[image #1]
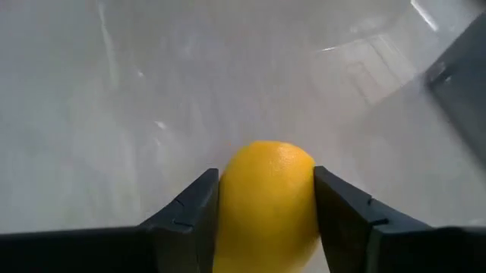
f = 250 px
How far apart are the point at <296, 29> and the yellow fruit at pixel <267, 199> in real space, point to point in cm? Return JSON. {"value_cm": 15.4}
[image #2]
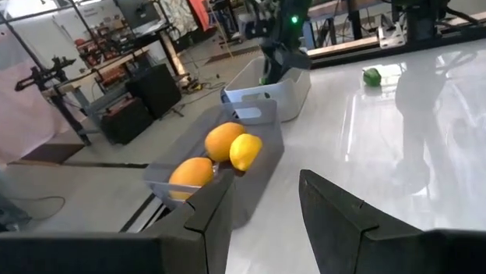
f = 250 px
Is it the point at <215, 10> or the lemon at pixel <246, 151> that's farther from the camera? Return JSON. {"value": "point at <215, 10>"}
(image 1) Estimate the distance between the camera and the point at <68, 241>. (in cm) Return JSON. {"value_cm": 3.4}
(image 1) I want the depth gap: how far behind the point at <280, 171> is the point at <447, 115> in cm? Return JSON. {"value_cm": 7.3}
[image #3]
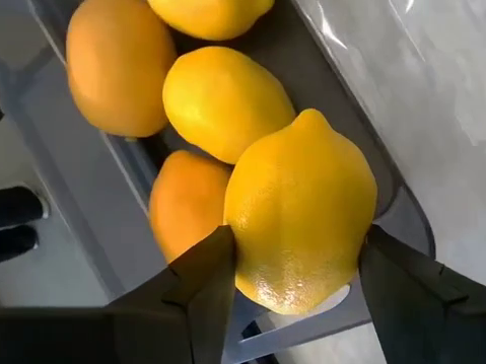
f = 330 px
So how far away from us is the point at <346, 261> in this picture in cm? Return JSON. {"value_cm": 9.6}
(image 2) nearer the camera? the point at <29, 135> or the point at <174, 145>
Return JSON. {"value": "point at <174, 145>"}
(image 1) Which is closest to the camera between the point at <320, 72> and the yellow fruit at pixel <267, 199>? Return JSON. {"value": "yellow fruit at pixel <267, 199>"}
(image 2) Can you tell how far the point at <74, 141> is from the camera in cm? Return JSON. {"value_cm": 373.6}
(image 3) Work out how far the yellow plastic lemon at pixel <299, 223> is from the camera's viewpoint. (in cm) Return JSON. {"value_cm": 9.3}
